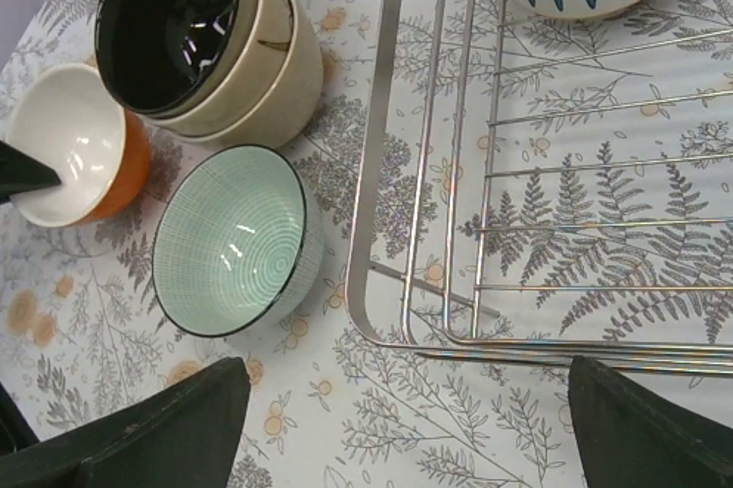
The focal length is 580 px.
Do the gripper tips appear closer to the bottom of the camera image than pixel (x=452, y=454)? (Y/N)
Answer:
N.
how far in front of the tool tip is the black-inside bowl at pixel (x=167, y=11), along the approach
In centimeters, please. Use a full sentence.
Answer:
The along-axis distance from the fingertips to the black-inside bowl at pixel (x=167, y=11) works out to 27.9 centimeters.
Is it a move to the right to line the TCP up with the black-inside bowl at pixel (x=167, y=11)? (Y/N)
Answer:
N
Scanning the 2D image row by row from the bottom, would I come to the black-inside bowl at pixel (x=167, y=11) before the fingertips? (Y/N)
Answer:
N.
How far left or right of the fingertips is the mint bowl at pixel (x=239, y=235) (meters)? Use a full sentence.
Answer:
The side offset from the fingertips to the mint bowl at pixel (x=239, y=235) works out to 0.108 meters left.
